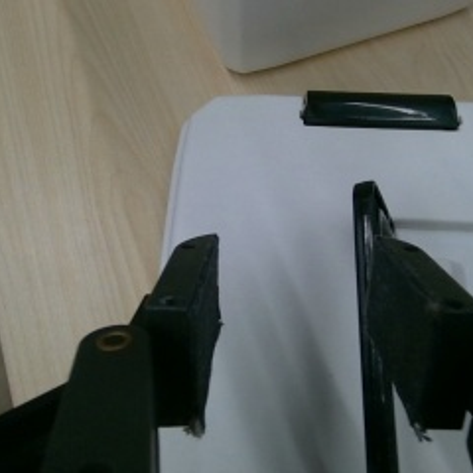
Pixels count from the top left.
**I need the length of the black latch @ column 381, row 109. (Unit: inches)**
2.6 inches

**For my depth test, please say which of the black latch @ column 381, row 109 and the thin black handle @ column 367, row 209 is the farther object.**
the black latch

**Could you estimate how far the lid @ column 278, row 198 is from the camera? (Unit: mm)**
175 millimetres

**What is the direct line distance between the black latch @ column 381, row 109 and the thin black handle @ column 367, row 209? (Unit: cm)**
8.8 centimetres

